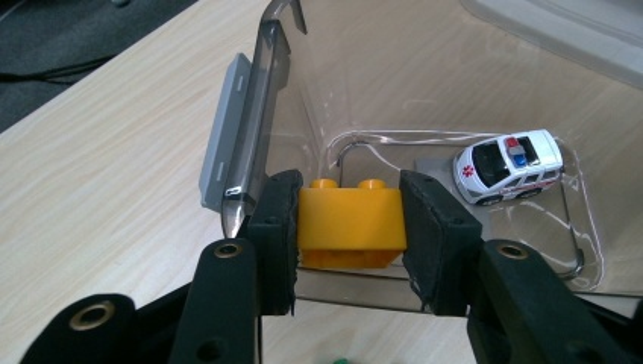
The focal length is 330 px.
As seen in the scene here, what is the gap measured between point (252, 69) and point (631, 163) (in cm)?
28.7

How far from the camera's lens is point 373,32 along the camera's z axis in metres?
0.327

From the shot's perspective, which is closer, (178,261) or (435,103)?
(178,261)

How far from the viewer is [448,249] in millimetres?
74

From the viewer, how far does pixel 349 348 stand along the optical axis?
0.715ft

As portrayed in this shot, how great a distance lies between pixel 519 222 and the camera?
0.775ft

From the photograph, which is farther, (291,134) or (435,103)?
(435,103)

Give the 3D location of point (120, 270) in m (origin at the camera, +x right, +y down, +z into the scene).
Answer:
(-0.157, 0.069, 0.256)

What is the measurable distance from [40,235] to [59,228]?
0.017 metres

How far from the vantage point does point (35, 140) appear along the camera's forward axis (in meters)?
0.318

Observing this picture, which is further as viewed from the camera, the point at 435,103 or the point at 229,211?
the point at 435,103

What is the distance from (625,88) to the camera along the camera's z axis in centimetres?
27.4

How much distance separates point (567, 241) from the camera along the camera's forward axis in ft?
0.749

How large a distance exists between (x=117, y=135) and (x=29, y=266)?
128 millimetres

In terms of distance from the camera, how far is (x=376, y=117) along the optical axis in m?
0.287

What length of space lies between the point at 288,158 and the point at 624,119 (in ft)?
0.906

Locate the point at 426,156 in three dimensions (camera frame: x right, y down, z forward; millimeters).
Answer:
(85, -21, 265)

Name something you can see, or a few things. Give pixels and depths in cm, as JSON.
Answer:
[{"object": "orange toy brick", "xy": [349, 226], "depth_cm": 9.6}, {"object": "white toy ambulance", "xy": [507, 166], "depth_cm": 21.3}, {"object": "bin", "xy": [425, 99], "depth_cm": 28.9}]
